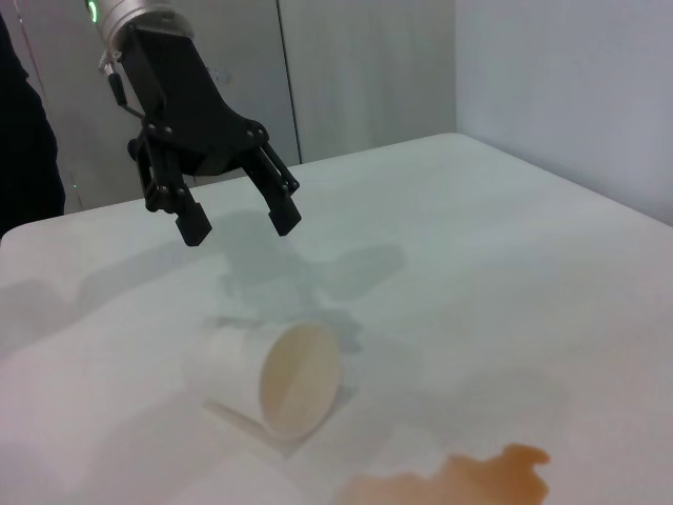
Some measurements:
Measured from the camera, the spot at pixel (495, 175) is 76.4 centimetres away.
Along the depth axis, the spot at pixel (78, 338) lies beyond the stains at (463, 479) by 15.5 centimetres.
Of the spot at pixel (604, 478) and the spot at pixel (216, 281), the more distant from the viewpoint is the spot at pixel (216, 281).
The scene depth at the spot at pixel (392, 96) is 137.2 centimetres.
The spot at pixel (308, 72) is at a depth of 179.3 centimetres.
